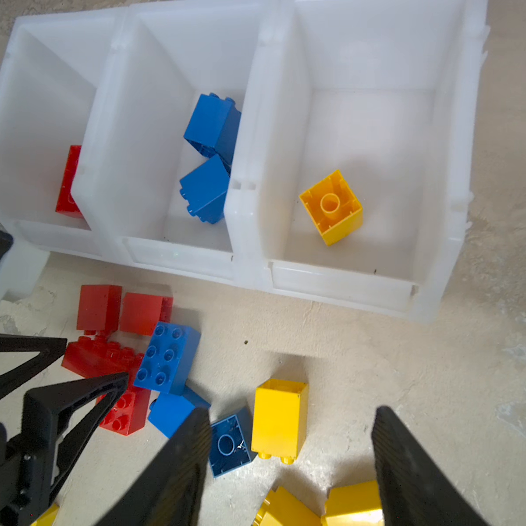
Q1. To widen the gap between the yellow lego at (x=330, y=201) and the blue lego at (x=231, y=453) by nudging only the blue lego at (x=231, y=453), which side of the blue lego at (x=231, y=453) do you touch, left or right, in the camera's view?
a: right
b: left
A1. a: right

Q2. Pushing the blue brick at (x=172, y=347) leftward: does that bring it nearer the image centre?
a: yes
b: no
A2. b: no

